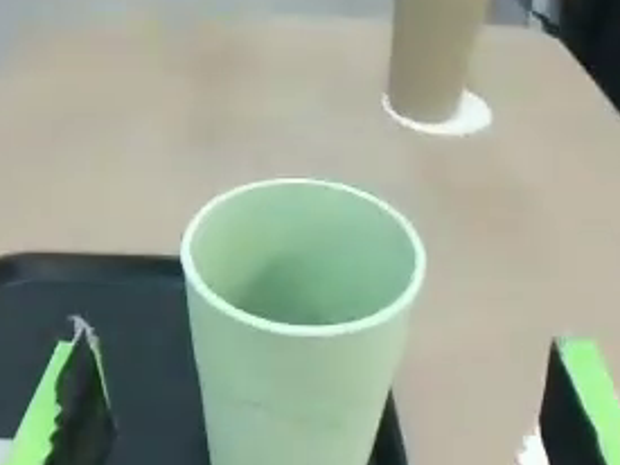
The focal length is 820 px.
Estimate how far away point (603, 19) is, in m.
2.235
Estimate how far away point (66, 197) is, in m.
0.568
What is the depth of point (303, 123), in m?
0.681
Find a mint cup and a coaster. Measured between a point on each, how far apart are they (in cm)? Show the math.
Mint cup: at (303, 269), depth ≈ 33.6 cm
Coaster: at (474, 116), depth ≈ 71.3 cm
Difference in the image plane ≈ 16.4 cm
Depth difference = 71.3 - 33.6 = 37.7 cm
Distance = √(difference in the image plane² + depth difference²) = √(16.4² + 37.7²) = 41.1 cm
